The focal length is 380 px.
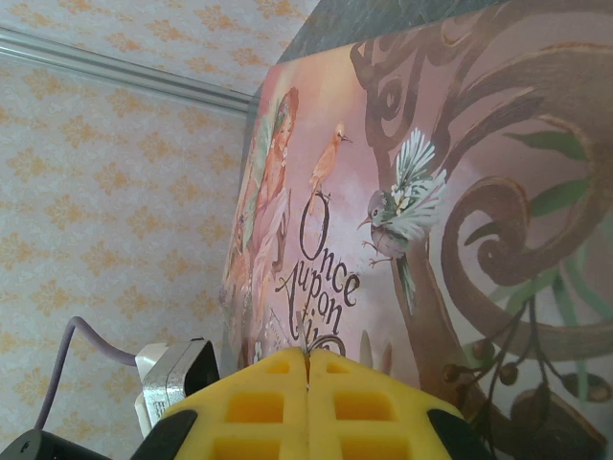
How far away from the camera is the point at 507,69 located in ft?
0.24

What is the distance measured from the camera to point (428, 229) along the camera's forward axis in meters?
0.09

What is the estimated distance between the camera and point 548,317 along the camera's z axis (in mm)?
60

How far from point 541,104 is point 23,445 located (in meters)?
0.29

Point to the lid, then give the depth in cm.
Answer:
(431,192), 8.9 cm

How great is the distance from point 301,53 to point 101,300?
52.1cm

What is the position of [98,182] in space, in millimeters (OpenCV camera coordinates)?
(-372, -78, 652)

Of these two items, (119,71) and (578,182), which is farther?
(119,71)

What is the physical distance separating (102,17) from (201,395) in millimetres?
649

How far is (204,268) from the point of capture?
2.347ft

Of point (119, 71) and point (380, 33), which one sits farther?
point (119, 71)

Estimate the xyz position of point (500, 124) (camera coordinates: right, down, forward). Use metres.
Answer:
(0.037, -0.020, 0.073)

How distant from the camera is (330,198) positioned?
0.14 m

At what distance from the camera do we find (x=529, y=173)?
0.07 meters

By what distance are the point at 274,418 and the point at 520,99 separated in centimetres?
7.7

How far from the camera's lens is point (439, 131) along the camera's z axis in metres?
0.09

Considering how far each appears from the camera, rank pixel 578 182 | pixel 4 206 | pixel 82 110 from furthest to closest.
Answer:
pixel 82 110, pixel 4 206, pixel 578 182

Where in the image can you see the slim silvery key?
(307, 347)

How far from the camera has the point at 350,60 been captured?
13.5cm
